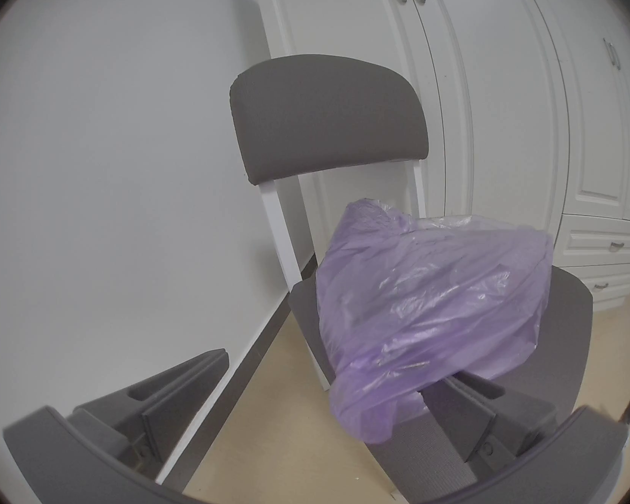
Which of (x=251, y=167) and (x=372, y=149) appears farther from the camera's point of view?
(x=372, y=149)

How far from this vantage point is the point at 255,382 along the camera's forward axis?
58.6 centimetres

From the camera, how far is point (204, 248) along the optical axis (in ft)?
1.609

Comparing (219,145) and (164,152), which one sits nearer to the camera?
(164,152)

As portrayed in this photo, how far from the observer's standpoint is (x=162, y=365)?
33.8 centimetres

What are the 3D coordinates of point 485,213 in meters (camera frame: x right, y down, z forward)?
(0.456, -0.105, 0.415)

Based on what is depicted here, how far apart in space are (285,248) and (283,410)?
0.515 meters

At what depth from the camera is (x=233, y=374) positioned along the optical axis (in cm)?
53.1

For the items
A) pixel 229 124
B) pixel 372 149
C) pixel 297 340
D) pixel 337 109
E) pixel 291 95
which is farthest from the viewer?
pixel 297 340

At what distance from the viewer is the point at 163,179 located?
37.2 cm

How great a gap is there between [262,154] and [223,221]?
37.3 centimetres

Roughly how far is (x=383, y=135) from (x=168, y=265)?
0.527 meters

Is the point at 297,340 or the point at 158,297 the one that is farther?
the point at 297,340

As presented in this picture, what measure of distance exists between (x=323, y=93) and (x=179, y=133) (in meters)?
0.395

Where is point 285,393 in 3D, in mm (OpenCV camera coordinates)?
(-94, 454, 535)

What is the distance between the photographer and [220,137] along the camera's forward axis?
0.526m

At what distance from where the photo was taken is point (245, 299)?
0.631 m

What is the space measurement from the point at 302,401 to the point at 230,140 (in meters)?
0.865

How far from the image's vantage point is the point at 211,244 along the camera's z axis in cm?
51.0

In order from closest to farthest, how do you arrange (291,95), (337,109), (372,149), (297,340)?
(291,95)
(337,109)
(372,149)
(297,340)

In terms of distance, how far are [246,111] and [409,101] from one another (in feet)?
1.061

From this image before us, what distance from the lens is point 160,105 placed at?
330 millimetres

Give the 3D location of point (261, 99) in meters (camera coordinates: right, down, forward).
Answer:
(-0.073, -0.210, 0.222)
